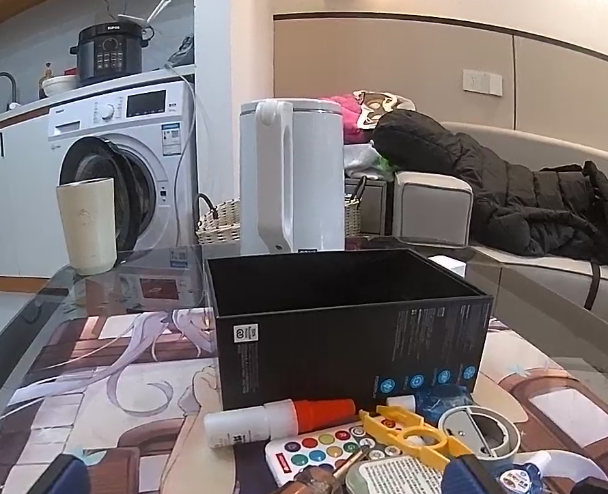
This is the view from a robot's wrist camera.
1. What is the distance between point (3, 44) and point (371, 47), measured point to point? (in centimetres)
218.6 cm
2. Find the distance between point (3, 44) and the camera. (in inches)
76.2 in
